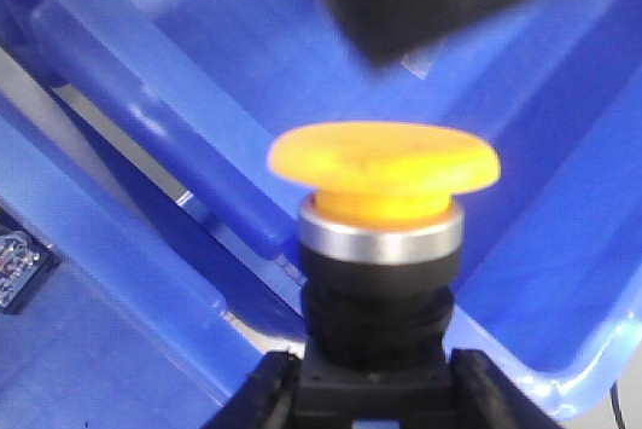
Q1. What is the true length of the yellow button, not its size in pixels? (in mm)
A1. 39 millimeters

